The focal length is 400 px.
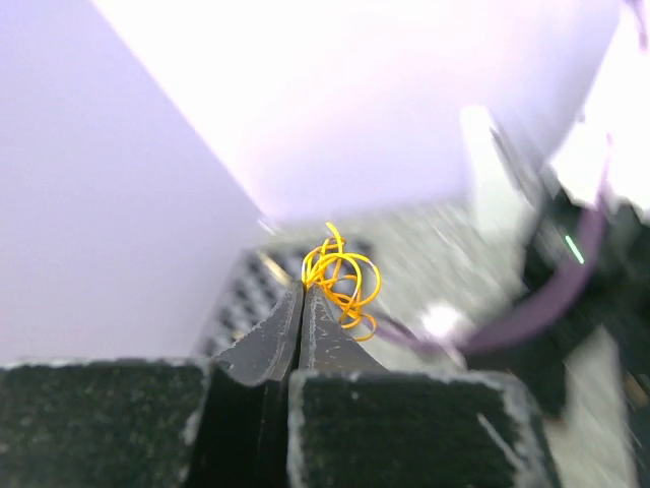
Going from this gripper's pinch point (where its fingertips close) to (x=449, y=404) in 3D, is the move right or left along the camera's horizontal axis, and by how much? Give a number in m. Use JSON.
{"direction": "right", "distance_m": 0.016}

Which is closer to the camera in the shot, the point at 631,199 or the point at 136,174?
the point at 631,199

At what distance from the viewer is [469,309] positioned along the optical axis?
0.600 m

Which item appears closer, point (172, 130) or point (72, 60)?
point (72, 60)

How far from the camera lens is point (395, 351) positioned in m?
0.611

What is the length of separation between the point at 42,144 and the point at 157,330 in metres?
0.366

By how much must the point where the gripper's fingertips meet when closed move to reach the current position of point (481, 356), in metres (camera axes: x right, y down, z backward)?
(0.124, 0.064, -0.146)

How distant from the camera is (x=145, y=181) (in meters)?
0.755

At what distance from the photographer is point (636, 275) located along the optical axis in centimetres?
26.5

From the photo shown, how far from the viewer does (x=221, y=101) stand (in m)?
0.794

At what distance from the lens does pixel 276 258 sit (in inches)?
34.93

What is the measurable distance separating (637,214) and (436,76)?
0.448 m

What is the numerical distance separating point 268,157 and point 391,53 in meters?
0.353

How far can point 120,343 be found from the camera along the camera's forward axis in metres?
0.685

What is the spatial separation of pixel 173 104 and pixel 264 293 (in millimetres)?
437

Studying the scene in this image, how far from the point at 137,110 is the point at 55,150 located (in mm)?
181

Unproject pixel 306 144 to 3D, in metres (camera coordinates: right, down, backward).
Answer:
(-0.036, -0.207, -0.813)

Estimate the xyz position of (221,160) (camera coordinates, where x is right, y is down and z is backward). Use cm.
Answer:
(-23.6, -20.0, -92.1)

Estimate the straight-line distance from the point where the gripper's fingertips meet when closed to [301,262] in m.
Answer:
0.691

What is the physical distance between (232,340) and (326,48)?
554 millimetres

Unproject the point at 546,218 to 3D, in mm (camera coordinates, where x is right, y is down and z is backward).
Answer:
(170, -22, -301)

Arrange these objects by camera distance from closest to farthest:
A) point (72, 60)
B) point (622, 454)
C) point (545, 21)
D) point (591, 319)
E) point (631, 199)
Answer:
point (631, 199) → point (591, 319) → point (622, 454) → point (545, 21) → point (72, 60)

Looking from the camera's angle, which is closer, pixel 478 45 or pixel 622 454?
pixel 622 454

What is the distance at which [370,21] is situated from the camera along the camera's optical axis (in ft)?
1.964

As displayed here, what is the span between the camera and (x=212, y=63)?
28.87 inches

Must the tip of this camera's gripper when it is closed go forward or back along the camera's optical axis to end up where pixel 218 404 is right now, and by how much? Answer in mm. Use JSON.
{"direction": "back", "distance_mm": 110}

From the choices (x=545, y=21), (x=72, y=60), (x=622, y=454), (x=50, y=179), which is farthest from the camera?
(x=72, y=60)
